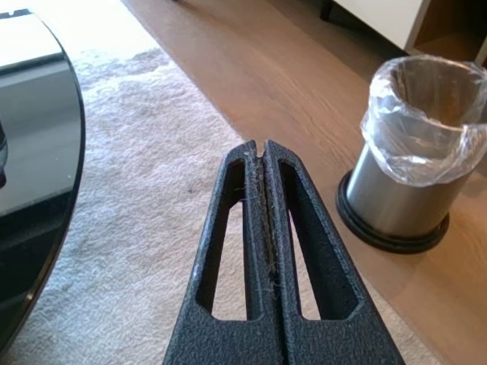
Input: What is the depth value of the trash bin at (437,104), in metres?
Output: Roughly 0.955 m.
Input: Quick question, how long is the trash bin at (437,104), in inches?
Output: Roughly 14.4 in.
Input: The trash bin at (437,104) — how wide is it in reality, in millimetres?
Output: Roughly 186 mm.
